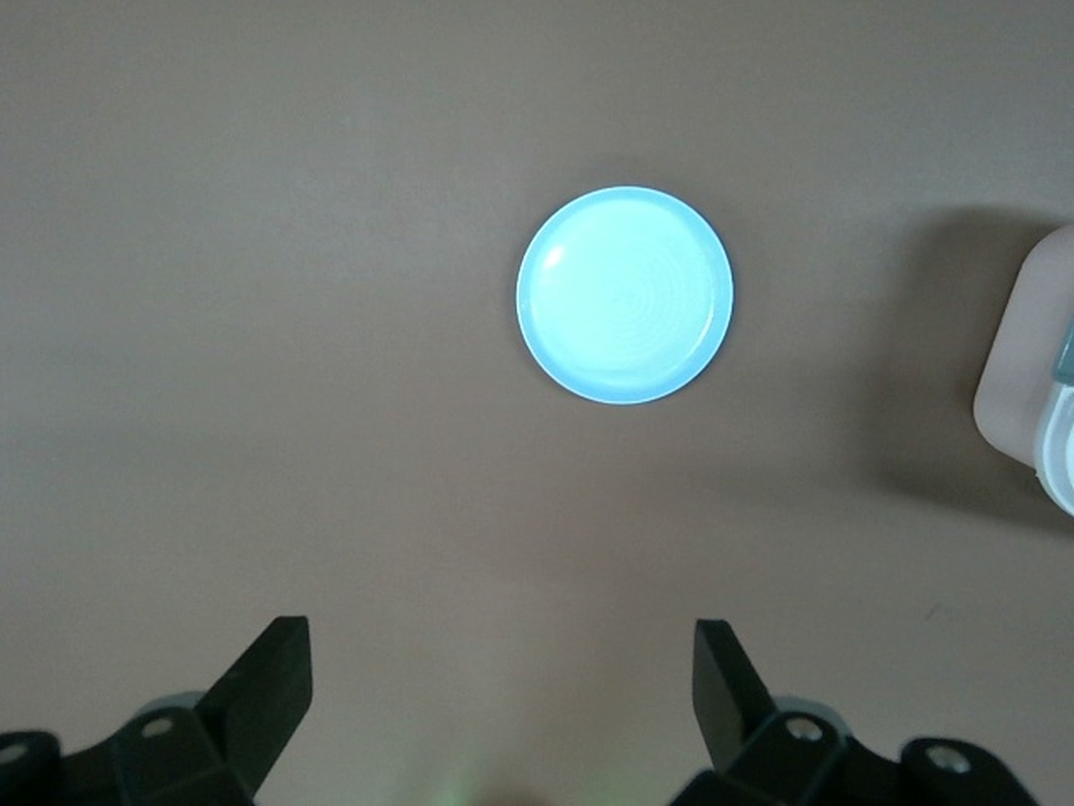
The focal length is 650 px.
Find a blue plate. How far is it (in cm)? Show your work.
Position in the image: (626, 298)
Edges: (516, 295), (734, 295)
Apparent span = 734 - 516 = 218 px
Real span ≈ 18.8 cm
Depth = focal length * real span / apparent span = 650 * 18.8 / 218 = 56.1 cm
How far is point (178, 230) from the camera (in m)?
0.610
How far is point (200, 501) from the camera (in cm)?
65.8
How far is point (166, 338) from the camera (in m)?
0.630
